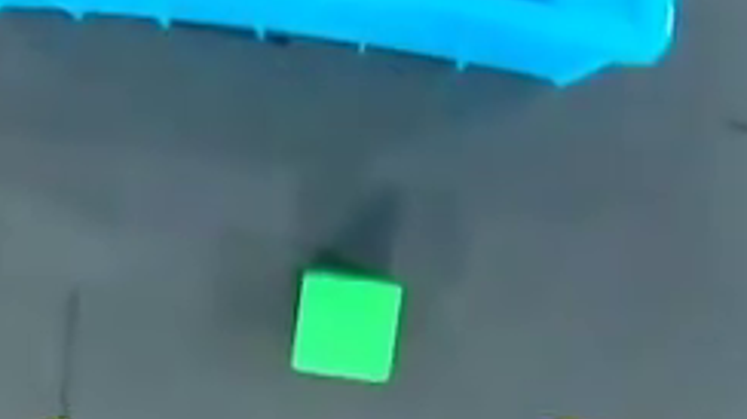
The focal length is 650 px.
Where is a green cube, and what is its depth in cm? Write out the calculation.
Location: (347, 310)
Endpoints: (340, 378), (354, 272)
Span in the image = √((354 - 340)² + (378 - 272)²) = 107 px
Actual span ≈ 3.2 cm
Depth = focal length · actual span / span in the image = 650 · 3.2 / 107 = 19.4 cm
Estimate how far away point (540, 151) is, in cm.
22.1
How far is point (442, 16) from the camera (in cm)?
15.5
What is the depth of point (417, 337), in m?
0.219
